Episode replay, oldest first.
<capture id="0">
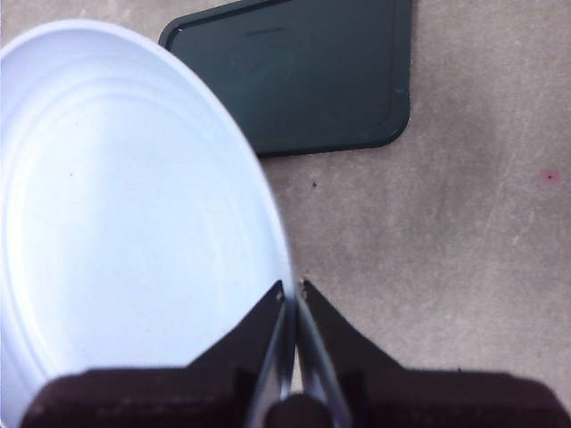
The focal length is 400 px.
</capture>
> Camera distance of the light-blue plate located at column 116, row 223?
approx. 185 mm
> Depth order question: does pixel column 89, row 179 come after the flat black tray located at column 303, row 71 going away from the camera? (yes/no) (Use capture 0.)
no
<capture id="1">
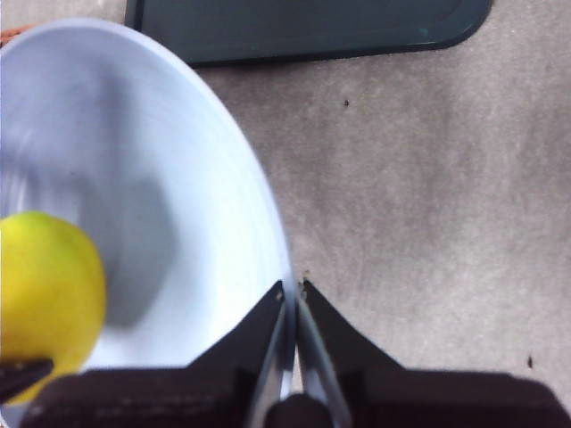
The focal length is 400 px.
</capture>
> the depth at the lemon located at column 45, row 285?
approx. 168 mm
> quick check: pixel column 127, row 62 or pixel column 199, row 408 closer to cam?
pixel column 199, row 408
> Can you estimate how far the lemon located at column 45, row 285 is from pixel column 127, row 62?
approx. 97 mm
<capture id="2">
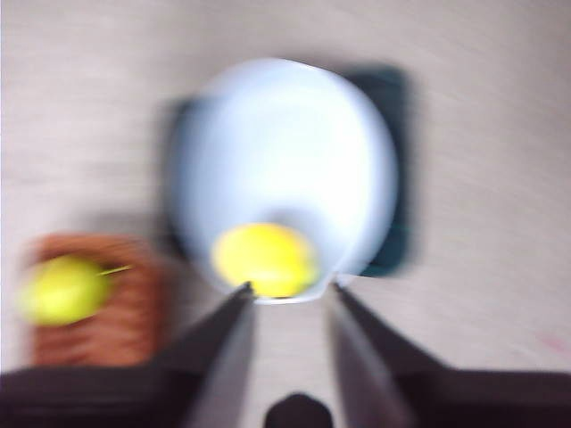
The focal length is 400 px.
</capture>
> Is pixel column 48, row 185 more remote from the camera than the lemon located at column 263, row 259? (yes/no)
yes
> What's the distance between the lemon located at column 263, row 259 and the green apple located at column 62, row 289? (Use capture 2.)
approx. 242 mm
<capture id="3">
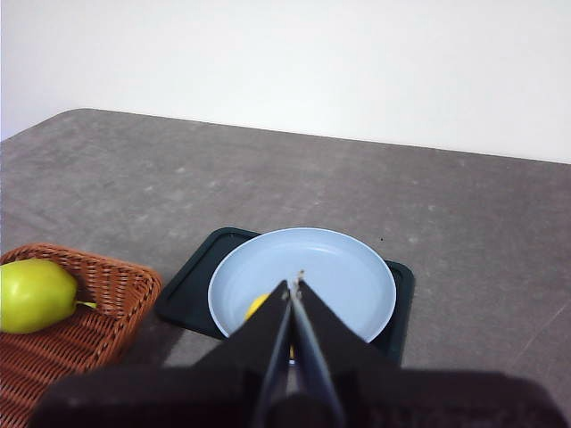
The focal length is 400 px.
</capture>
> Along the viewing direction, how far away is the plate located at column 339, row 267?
approx. 476 mm
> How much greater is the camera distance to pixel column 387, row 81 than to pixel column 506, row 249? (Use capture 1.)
approx. 31 mm
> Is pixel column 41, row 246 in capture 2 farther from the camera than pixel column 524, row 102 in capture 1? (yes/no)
yes
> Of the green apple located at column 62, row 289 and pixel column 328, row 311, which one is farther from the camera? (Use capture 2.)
the green apple located at column 62, row 289
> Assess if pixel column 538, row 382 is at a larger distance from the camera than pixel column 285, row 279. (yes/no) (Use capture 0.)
no
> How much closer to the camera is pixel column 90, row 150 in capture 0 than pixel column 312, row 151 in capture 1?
68 mm
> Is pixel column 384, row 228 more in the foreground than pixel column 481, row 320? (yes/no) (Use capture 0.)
no
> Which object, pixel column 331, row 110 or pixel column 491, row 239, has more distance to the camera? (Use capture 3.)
pixel column 331, row 110
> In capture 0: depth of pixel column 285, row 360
approx. 116 mm
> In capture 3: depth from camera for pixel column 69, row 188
approx. 672 mm
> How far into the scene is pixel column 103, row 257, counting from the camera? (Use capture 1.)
approx. 199 mm
